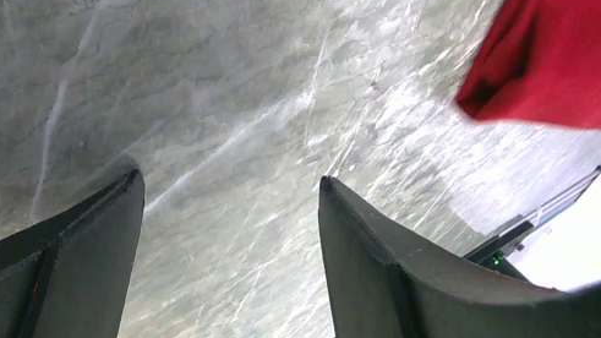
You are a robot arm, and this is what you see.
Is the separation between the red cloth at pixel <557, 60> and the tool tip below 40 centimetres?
Yes
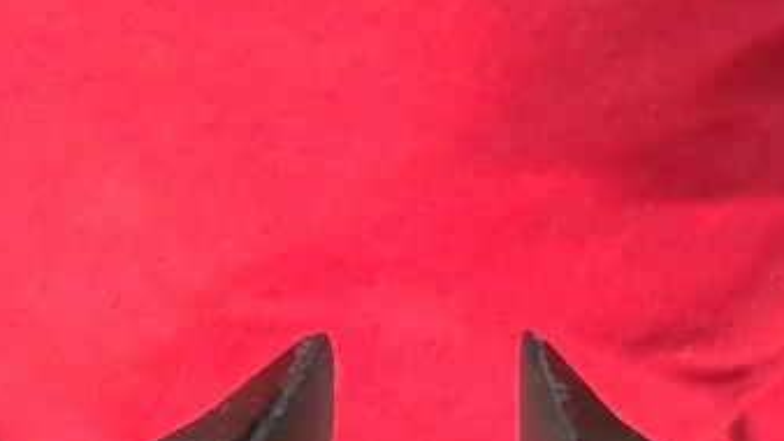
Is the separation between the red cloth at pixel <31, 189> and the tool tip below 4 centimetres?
No
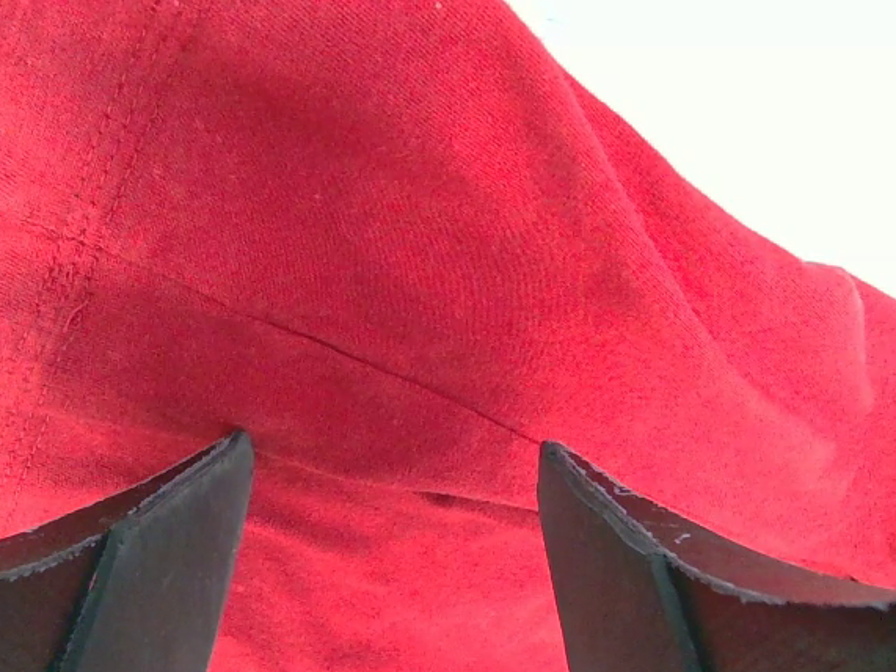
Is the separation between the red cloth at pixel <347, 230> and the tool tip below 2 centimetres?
No
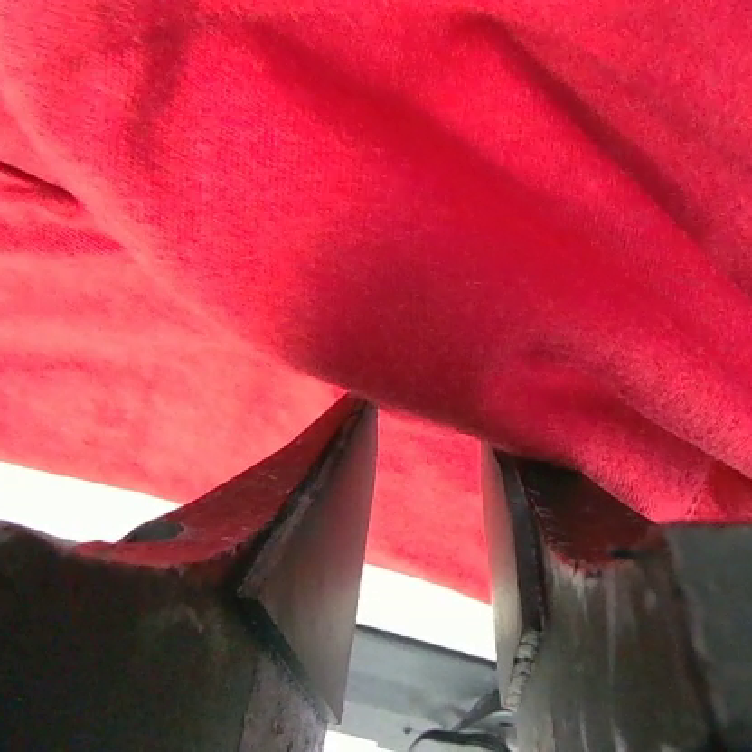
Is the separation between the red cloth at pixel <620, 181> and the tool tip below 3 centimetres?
No
